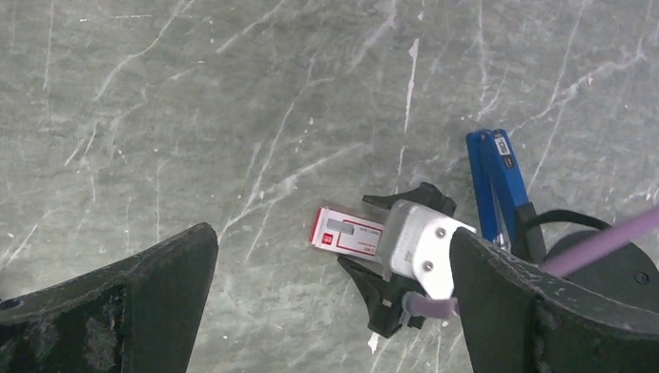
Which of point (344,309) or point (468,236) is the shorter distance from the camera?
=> point (468,236)
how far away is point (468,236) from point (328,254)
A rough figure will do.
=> 287 mm
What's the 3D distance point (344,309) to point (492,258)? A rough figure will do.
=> 324 mm
